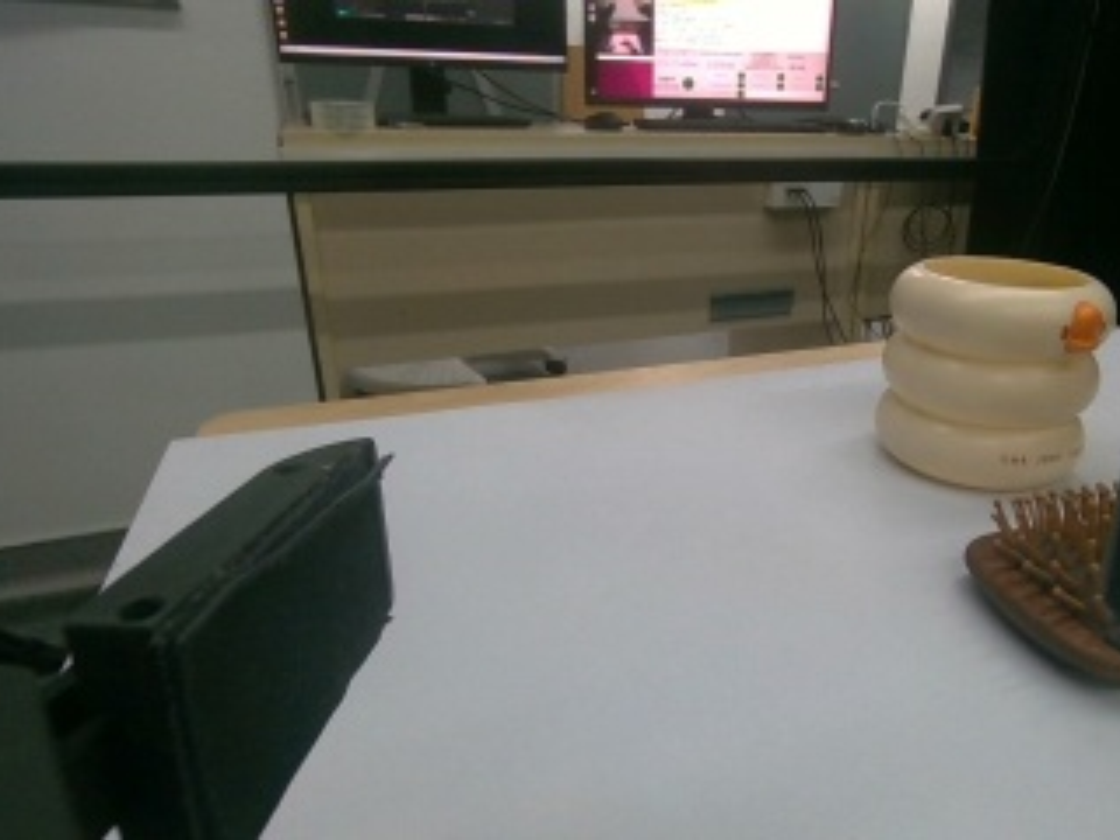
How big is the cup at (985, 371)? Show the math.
Actual size ~ 9.9 cm
Edge pixels: (882, 359), (1097, 386)
Size in the image = sqrt((1097 - 882)**2 + (386 - 359)**2) = 217 px
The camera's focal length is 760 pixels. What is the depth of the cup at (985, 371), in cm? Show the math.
Depth = focal length * actual size / size in the image = 760 * 9.9 / 217 = 34.7 cm
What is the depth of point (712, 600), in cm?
28.5
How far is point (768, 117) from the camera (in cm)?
188.5
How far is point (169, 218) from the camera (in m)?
1.215
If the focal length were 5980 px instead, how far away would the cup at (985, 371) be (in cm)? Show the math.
Depth = focal length * actual size / size in the image = 5980 * 9.9 / 217 = 272.8 cm
